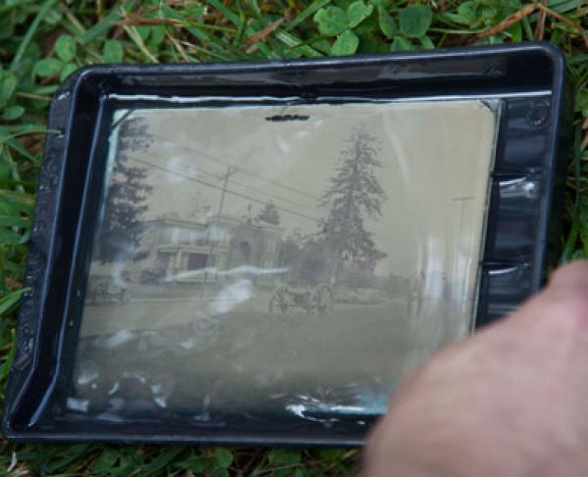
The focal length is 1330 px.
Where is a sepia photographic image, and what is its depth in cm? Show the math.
Pixel: (281, 256)
Endpoints: (81, 329), (487, 176)
Size in the image = sqrt((487 - 81)**2 + (329 - 176)**2) = 434 px
True size ~ 22.5 cm
Distance = focal length * true size / size in the image = 1330 * 22.5 / 434 = 69.0 cm
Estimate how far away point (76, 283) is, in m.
0.713
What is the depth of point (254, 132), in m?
0.713
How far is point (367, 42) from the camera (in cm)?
72.6
